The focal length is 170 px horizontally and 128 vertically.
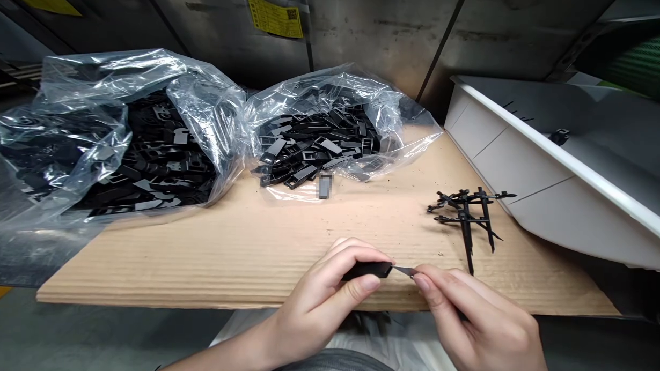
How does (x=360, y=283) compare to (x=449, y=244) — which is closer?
(x=360, y=283)

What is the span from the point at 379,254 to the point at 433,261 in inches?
3.84

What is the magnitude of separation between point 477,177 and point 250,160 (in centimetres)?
38.0

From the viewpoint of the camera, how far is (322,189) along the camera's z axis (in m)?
0.250

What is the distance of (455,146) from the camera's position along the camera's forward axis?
0.323m

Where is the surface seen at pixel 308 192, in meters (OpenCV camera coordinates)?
(-0.029, 0.013, 0.257)

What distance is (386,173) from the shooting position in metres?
0.269

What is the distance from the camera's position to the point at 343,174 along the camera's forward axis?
275 mm

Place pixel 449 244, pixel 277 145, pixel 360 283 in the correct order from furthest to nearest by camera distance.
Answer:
pixel 277 145 > pixel 449 244 > pixel 360 283

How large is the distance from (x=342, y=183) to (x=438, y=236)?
0.526 ft

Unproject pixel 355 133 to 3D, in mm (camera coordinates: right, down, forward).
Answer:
(46, -119, 289)

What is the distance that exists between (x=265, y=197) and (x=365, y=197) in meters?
0.142

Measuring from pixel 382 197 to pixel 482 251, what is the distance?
5.76 inches

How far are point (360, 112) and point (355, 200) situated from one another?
0.247 meters

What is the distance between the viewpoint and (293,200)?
0.248m

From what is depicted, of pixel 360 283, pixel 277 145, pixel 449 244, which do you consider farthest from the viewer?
pixel 277 145

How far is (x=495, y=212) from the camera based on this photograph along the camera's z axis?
217mm

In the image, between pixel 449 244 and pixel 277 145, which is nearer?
pixel 449 244

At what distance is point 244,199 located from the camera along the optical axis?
0.256 m

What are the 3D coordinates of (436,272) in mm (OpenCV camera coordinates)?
(81, 88, 120)

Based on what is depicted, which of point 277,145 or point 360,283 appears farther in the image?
point 277,145

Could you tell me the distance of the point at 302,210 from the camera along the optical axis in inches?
9.35

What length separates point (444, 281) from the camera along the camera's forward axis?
0.366ft
